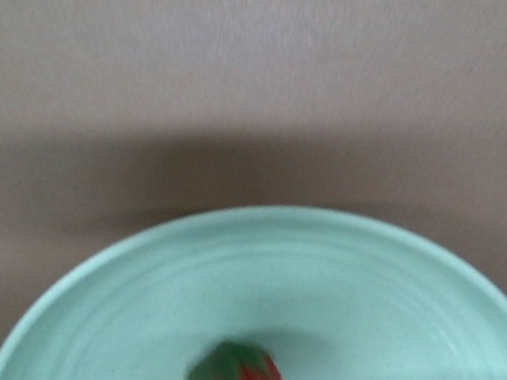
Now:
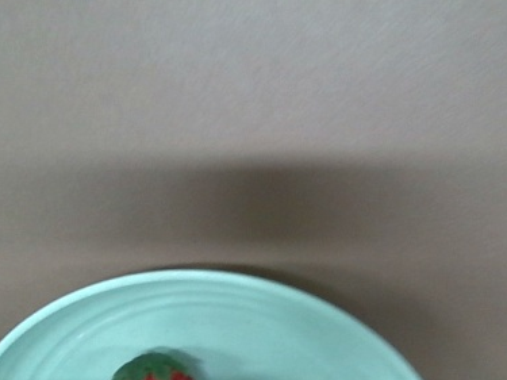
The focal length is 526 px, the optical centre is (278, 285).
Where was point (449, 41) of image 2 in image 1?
out of view
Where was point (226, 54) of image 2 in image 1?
out of view
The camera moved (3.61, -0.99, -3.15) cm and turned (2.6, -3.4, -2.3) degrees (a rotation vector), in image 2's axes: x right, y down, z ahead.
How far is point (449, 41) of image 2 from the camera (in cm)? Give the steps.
Match in image 1: out of view, so can't triangulate
Estimated depth ≈ 16.9 cm
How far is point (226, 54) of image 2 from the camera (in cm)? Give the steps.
Match in image 1: out of view, so can't triangulate
Estimated depth ≈ 17.3 cm
